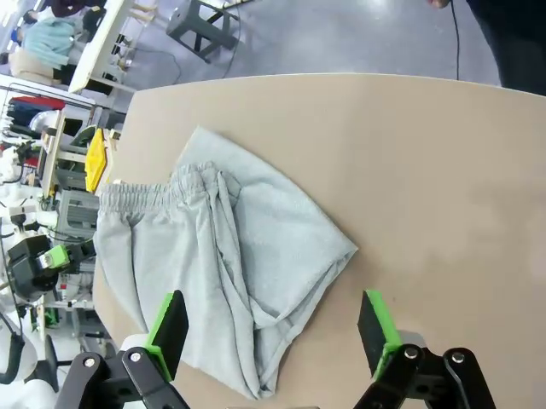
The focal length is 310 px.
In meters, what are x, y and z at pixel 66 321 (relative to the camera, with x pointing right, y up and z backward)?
(-2.157, -1.129, -2.575)

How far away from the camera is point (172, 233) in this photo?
14.96 inches

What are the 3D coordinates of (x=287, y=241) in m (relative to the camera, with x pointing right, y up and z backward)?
(0.016, -0.030, -0.331)

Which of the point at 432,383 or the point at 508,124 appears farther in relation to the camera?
the point at 508,124

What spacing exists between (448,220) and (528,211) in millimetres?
71

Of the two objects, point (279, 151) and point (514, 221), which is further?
point (279, 151)

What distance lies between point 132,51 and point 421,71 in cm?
364.2

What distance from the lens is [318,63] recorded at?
1427mm

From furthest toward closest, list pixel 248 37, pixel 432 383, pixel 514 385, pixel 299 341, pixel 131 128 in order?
1. pixel 248 37
2. pixel 131 128
3. pixel 299 341
4. pixel 514 385
5. pixel 432 383

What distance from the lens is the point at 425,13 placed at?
3.487 feet

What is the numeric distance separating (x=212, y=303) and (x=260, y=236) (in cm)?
9.5

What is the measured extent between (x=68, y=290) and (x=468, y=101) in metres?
3.123

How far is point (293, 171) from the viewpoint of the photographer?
0.340 metres

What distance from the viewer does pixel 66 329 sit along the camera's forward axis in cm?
256.8

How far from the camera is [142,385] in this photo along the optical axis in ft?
0.254

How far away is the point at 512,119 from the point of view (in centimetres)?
19.3

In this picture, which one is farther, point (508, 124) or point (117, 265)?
point (117, 265)

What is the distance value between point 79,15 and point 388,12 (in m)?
3.524

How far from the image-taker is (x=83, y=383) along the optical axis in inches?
2.88

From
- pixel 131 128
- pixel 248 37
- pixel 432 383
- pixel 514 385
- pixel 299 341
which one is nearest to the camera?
pixel 432 383

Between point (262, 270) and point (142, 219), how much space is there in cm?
17.9

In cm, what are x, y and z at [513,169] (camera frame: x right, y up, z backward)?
(19.1, 3.5, -19.2)

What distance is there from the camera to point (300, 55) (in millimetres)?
1511
